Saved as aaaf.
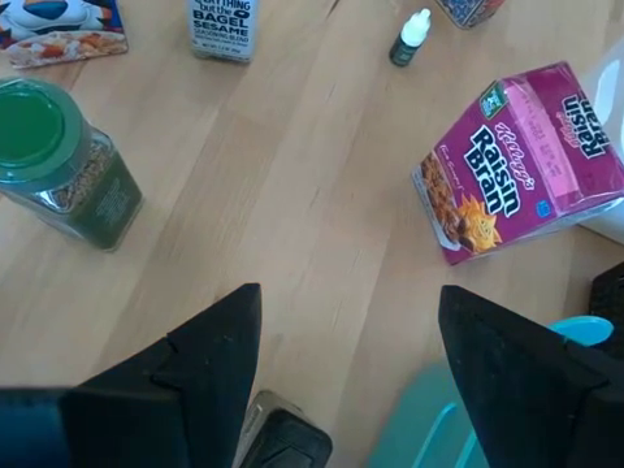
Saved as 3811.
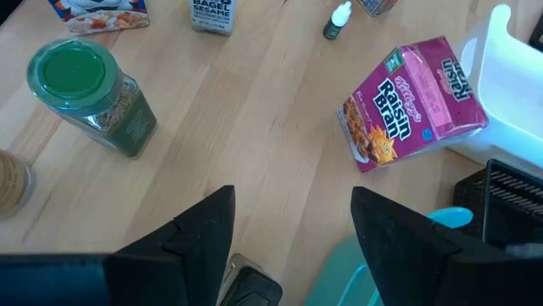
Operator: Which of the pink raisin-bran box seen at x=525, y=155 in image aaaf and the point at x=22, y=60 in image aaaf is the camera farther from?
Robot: The point at x=22, y=60 in image aaaf
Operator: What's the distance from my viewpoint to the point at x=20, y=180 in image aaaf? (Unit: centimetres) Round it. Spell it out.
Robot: Sixteen centimetres
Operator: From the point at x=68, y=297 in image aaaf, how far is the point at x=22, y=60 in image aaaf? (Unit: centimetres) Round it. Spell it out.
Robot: Fifteen centimetres
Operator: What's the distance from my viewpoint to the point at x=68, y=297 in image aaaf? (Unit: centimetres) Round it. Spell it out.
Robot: Twenty-four centimetres
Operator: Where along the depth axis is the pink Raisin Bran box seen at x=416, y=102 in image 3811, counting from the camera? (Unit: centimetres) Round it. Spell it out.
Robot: Nineteen centimetres
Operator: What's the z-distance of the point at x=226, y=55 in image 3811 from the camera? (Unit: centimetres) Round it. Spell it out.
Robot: Twenty-nine centimetres
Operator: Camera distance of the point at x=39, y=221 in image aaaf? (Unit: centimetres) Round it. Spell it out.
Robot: Twenty-five centimetres
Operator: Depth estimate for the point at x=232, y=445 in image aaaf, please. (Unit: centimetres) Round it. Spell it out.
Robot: Eight centimetres
